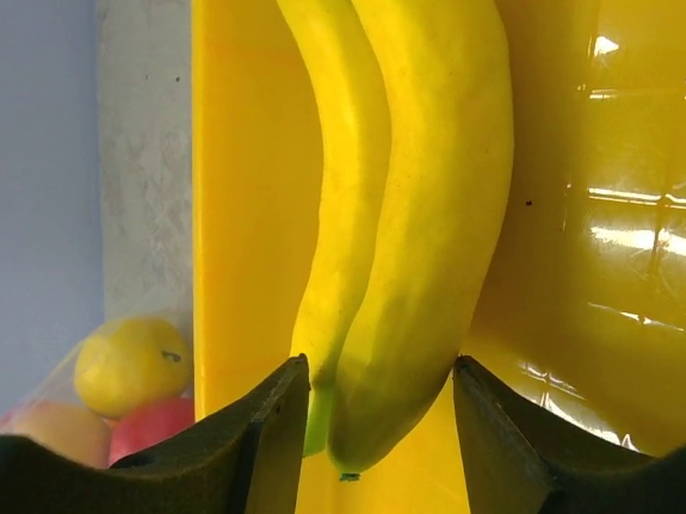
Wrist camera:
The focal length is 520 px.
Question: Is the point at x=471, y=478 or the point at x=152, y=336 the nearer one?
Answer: The point at x=471, y=478.

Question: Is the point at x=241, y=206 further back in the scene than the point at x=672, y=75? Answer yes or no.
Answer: Yes.

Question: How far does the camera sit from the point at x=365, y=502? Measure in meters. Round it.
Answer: 0.23m.

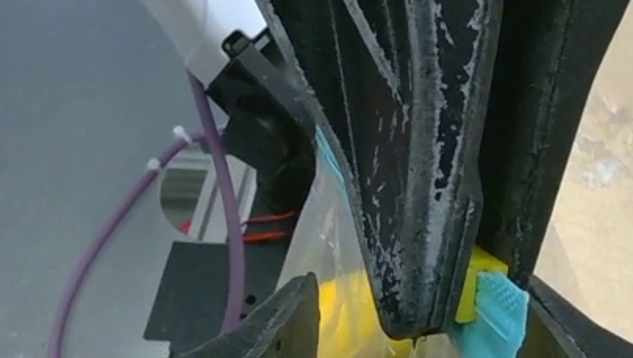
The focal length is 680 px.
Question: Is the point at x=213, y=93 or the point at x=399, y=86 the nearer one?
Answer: The point at x=399, y=86.

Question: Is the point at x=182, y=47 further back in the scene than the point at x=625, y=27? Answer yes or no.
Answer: No.

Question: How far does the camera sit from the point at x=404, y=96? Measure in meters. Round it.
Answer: 0.09m.

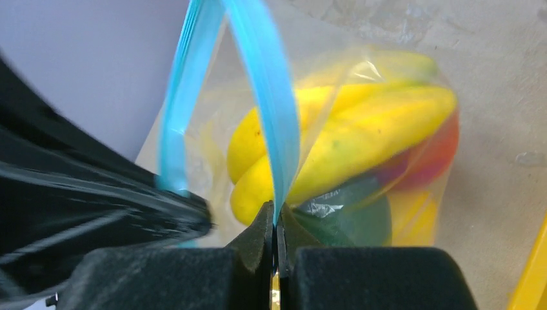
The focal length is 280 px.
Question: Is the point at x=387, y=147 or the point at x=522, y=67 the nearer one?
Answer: The point at x=387, y=147.

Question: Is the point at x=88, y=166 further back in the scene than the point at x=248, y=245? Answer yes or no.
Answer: Yes.

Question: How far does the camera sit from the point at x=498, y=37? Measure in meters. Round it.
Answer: 0.27m.

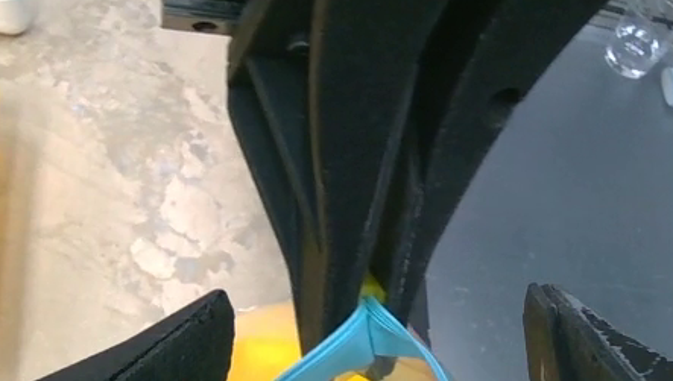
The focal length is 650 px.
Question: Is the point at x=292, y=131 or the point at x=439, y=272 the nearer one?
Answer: The point at x=292, y=131.

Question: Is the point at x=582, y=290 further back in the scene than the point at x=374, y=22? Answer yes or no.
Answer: Yes.

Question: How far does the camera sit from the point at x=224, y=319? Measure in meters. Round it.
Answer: 0.13m.

